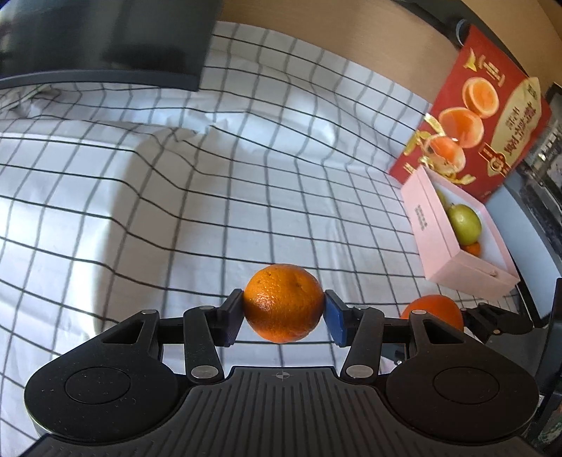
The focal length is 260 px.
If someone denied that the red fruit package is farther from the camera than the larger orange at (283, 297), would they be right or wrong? wrong
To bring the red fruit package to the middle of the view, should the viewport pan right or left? right
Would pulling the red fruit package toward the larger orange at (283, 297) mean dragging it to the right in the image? no
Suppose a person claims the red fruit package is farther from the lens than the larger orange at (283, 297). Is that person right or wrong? right
